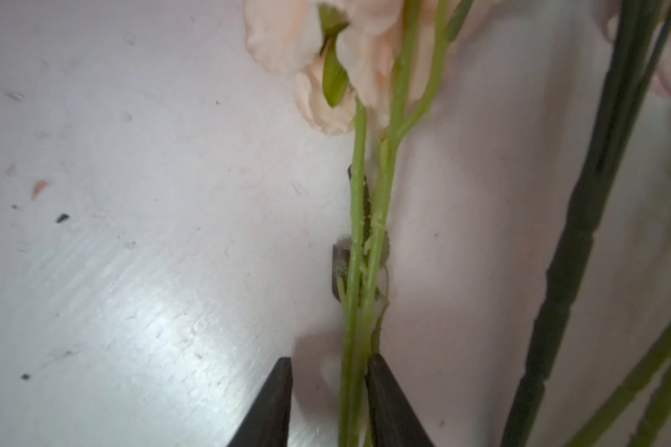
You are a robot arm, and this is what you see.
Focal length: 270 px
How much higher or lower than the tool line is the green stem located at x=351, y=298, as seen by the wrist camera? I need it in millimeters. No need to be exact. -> 21 mm up
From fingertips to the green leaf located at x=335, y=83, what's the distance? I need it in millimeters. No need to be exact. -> Approximately 93 mm
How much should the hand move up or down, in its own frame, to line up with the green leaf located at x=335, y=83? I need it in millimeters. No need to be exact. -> 86 mm up
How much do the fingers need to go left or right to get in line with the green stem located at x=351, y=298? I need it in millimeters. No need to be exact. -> 9 mm to the right
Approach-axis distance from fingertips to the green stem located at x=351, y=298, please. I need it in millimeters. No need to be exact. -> Approximately 12 mm
